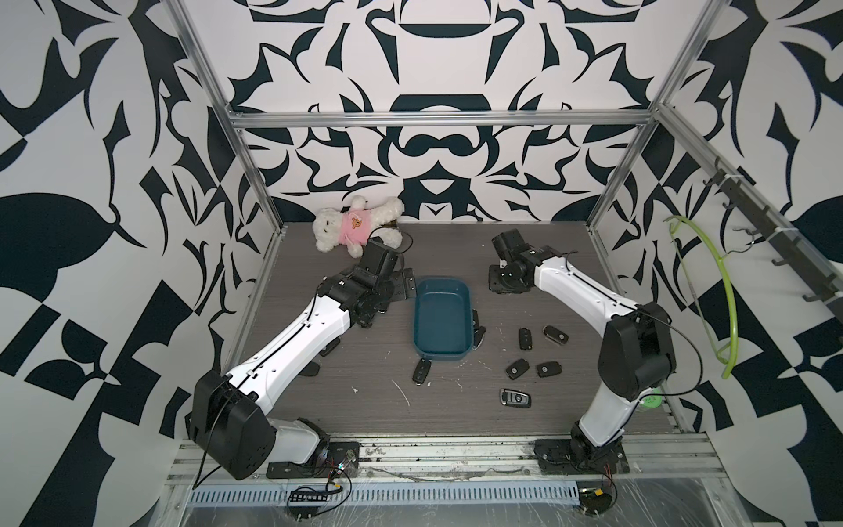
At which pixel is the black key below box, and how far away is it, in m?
(423, 366), 0.879 m
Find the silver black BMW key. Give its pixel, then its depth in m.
(508, 397), 0.830 m
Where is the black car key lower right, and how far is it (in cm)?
(543, 369), 87.4 cm
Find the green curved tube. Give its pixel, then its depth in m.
(685, 218), 0.840 m
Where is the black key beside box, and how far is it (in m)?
(479, 330), 0.950 m
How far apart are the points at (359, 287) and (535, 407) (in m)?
0.575
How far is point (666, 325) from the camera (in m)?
0.474
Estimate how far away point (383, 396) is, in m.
0.846
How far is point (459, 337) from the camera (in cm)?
93.1
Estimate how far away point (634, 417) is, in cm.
82.1
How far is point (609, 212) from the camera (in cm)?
118.6
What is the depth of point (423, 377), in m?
0.863
